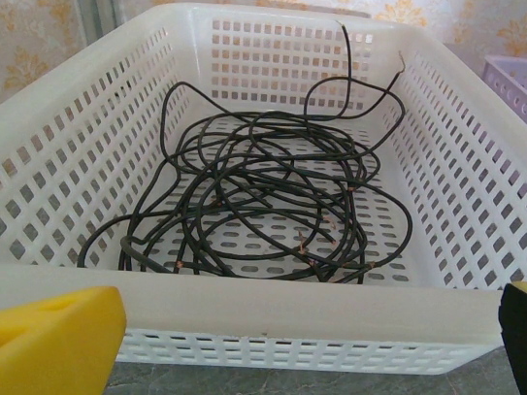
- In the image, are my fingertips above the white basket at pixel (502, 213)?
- no
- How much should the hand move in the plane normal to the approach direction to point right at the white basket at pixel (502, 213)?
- right: 0.100 meters, down: 0.037 meters
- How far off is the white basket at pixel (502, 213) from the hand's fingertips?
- 0.145 meters
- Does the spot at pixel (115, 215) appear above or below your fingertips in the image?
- above
